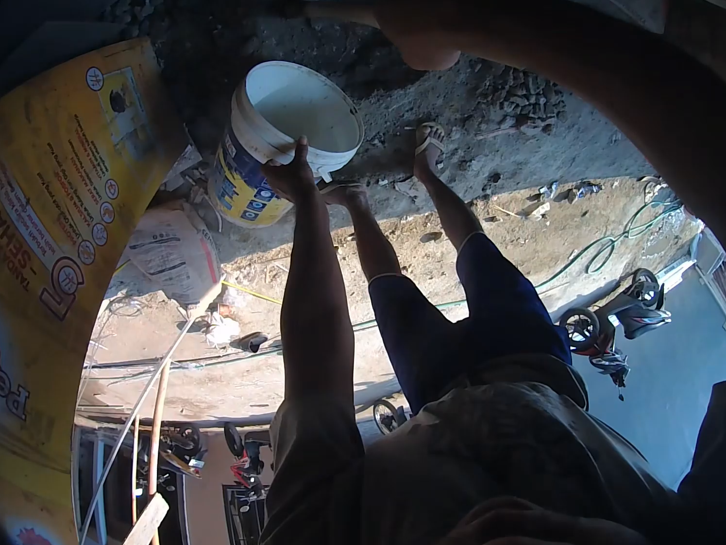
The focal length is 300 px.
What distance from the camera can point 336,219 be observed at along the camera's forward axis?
122.6 centimetres

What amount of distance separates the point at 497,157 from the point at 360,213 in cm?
60.8

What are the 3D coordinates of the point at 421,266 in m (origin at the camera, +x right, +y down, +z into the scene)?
(0.337, -0.031, 1.694)

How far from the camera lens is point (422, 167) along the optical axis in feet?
3.115

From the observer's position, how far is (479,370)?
0.522 m

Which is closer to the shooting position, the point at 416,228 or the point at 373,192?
the point at 373,192

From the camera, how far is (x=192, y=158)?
2.649ft

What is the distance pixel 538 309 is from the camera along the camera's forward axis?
575mm

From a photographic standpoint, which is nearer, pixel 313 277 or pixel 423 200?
pixel 313 277

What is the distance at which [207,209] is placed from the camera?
101.8cm

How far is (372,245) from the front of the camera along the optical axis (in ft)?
2.949

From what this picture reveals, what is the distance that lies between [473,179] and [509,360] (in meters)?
0.849

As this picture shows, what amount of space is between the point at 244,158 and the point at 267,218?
22.1 centimetres

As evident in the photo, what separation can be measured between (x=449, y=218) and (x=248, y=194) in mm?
576

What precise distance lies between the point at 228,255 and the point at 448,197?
0.946m

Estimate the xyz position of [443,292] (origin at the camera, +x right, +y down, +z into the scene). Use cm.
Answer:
(53.0, 13.4, 193.6)

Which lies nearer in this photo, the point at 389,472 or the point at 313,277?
the point at 389,472

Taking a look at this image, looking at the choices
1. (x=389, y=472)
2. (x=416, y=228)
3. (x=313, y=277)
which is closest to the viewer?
(x=389, y=472)

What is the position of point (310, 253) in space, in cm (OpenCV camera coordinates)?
(-7.1, -2.6, 40.3)

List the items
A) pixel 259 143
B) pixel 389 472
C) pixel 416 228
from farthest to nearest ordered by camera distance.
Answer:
1. pixel 416 228
2. pixel 259 143
3. pixel 389 472

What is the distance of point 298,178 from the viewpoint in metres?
0.465

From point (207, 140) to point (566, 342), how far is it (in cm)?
111.4

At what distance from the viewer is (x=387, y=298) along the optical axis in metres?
0.737
